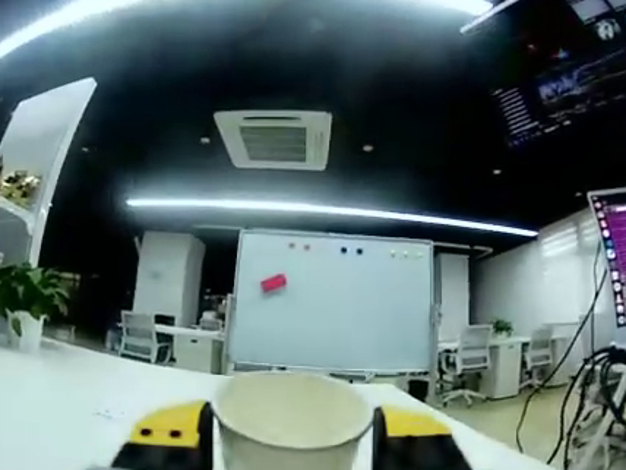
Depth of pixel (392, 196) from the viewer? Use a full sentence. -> Pixel (392, 196) appears at a camera distance of 4.0 m.
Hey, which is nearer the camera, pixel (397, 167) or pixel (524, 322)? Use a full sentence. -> Of pixel (397, 167) and pixel (524, 322), the lower depth value goes to pixel (397, 167).
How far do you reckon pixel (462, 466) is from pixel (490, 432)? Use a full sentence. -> The vector from pixel (462, 466) to pixel (490, 432) has a length of 3.0 m.
